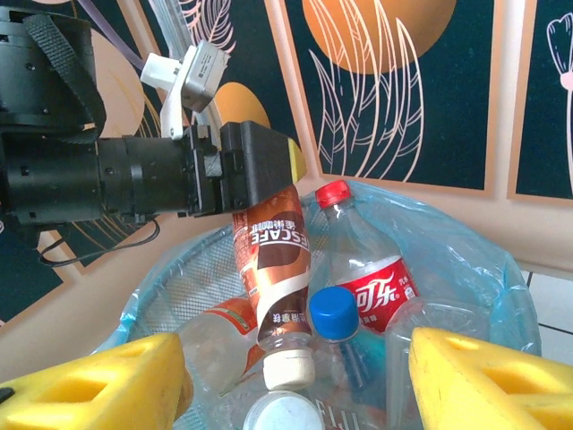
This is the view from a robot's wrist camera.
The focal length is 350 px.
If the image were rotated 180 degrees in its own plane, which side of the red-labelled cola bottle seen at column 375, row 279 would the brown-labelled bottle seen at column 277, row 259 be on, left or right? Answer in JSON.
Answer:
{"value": "right"}
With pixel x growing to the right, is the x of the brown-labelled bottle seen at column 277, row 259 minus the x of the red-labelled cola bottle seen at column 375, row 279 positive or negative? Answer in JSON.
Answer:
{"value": "negative"}
